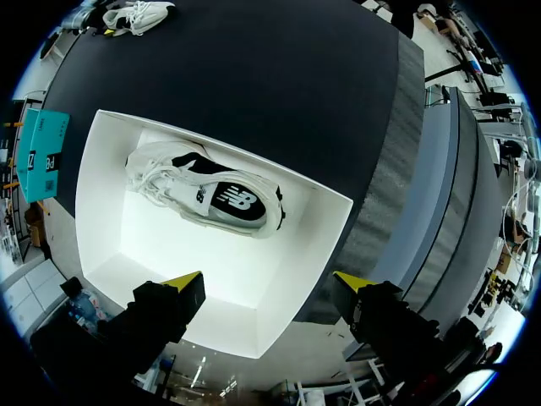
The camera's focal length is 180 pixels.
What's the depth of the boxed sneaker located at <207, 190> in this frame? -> ~8.7 inches
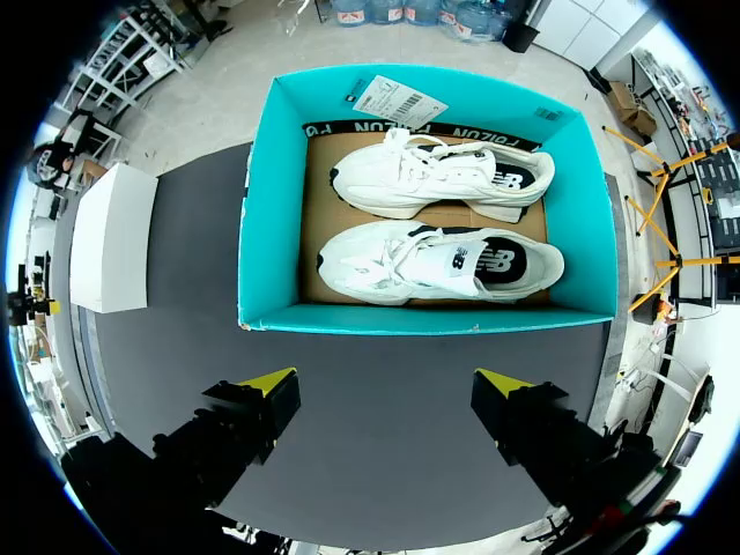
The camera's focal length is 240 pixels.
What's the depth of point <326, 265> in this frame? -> ~11.0 inches
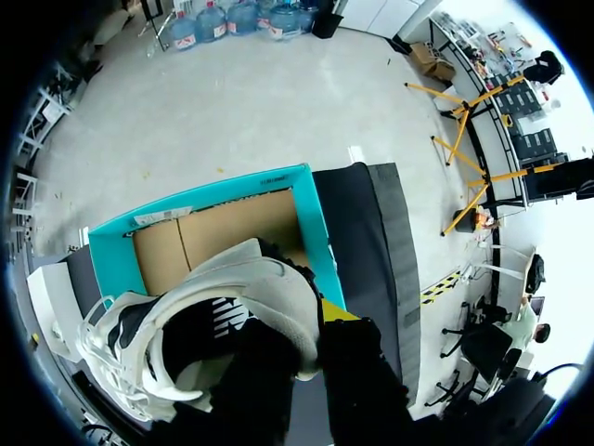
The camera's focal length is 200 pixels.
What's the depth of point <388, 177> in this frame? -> ~18.4 inches
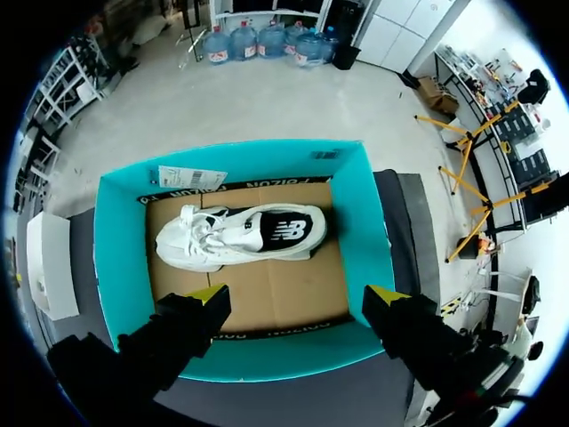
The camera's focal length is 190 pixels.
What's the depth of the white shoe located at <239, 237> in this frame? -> ~9.2 inches
